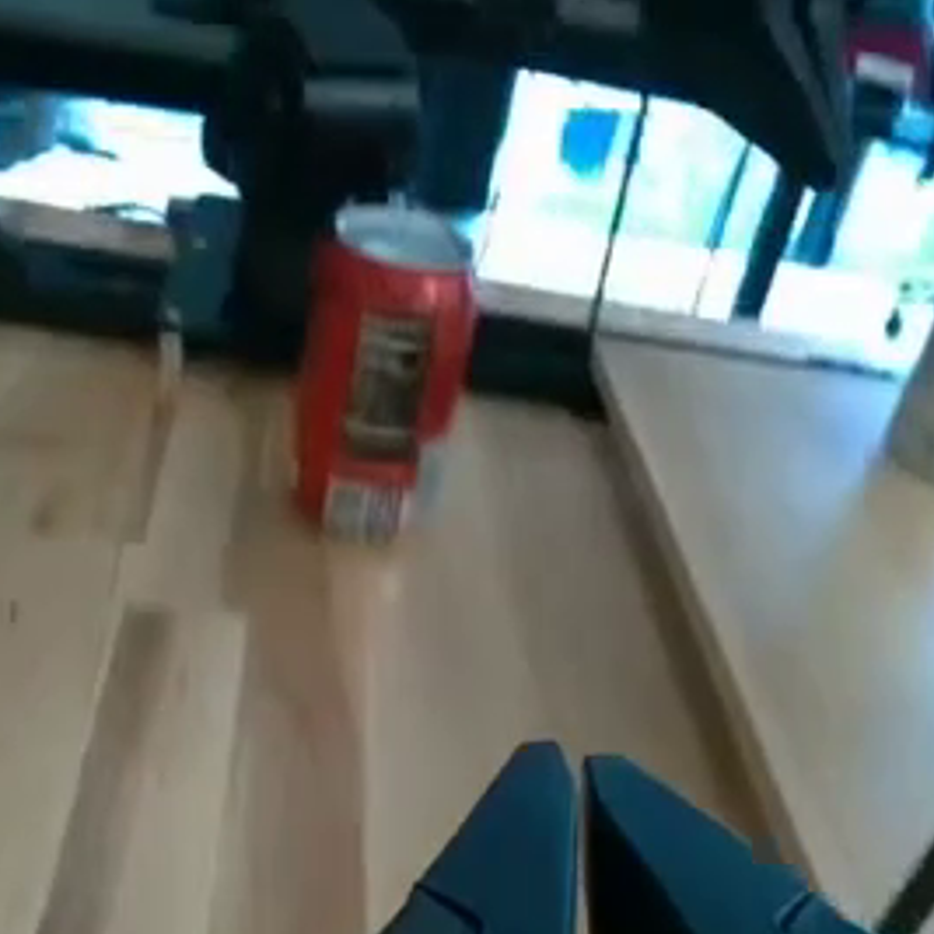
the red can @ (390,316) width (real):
6 cm
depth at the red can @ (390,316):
42 cm
